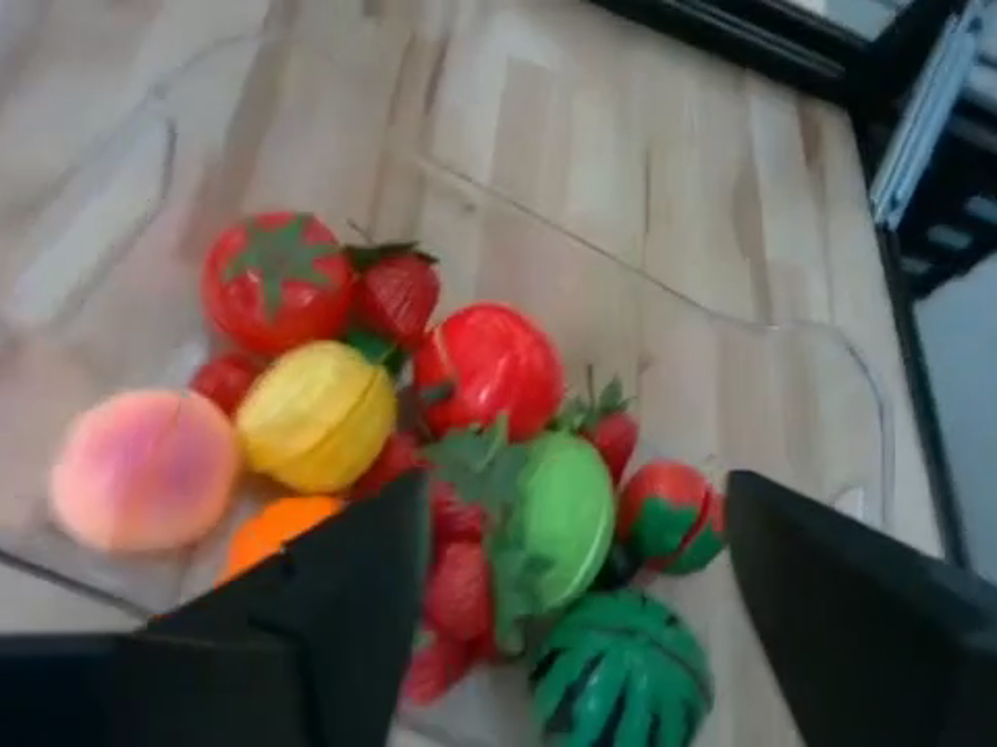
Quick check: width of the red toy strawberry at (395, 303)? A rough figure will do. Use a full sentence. The real width of the red toy strawberry at (395, 303) is roughly 3 centimetres.
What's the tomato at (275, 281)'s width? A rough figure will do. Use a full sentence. The tomato at (275, 281) is roughly 5 centimetres across.
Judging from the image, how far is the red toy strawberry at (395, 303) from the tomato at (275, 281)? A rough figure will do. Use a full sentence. The tomato at (275, 281) lies at a distance from the red toy strawberry at (395, 303) of about 5 centimetres.
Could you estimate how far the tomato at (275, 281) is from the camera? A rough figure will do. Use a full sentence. Along the camera's viewing axis, the tomato at (275, 281) is 24 centimetres out.
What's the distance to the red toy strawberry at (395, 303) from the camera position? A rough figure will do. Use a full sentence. Seen from the camera, the red toy strawberry at (395, 303) lies at a depth of 26 centimetres.
